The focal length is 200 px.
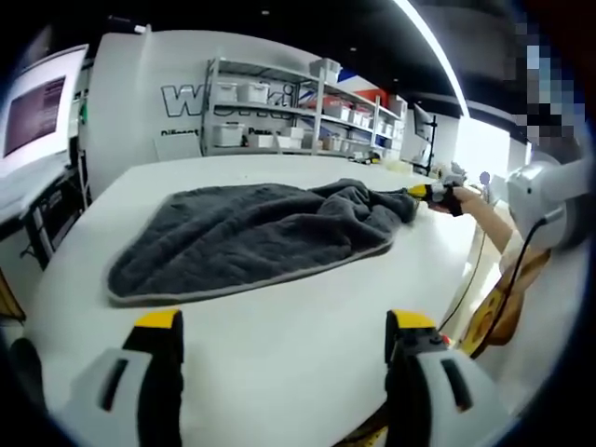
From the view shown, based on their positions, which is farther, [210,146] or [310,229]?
[210,146]

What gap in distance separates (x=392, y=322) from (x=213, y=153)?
2.491 meters

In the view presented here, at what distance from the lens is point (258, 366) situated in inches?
4.46

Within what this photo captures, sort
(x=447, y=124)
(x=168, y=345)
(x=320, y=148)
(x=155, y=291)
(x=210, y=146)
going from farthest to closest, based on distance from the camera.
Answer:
(x=447, y=124) > (x=320, y=148) > (x=210, y=146) > (x=155, y=291) > (x=168, y=345)

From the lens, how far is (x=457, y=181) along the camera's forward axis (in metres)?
0.359

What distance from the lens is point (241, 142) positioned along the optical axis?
2.321 metres

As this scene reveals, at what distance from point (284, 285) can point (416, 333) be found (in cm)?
14.7

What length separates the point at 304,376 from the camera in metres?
0.109

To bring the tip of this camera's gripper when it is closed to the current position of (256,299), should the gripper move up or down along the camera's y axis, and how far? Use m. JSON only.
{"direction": "down", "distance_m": 0.024}

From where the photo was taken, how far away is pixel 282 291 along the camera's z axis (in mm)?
191

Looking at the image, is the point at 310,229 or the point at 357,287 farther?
the point at 310,229

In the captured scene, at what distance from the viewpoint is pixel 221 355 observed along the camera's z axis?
0.116m

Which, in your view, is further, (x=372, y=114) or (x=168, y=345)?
(x=372, y=114)

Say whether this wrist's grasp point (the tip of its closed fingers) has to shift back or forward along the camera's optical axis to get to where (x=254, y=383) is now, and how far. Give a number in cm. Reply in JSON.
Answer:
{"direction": "back", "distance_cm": 2.5}

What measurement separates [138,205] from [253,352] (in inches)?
16.41

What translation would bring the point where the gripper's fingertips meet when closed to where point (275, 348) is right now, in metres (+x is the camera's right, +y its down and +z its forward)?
(-0.012, 0.049, 0.005)

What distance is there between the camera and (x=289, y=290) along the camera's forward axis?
0.192 meters

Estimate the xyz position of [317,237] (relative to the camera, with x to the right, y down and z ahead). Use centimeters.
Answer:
(3.2, 2.2, 26.8)

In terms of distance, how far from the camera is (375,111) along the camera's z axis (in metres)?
3.499

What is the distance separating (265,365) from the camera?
0.376 feet

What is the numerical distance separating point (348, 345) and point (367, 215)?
0.783ft

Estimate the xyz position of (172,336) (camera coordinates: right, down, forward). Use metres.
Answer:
(-0.058, 0.056, 0.069)

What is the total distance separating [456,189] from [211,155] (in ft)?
7.911

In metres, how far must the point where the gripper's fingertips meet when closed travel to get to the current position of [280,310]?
0.054

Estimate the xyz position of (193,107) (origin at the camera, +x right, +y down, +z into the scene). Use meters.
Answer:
(-1.442, -1.644, 2.185)

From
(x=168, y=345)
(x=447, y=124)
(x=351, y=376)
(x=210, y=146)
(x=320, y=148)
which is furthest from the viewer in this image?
(x=447, y=124)

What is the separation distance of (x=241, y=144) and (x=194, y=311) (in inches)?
97.88
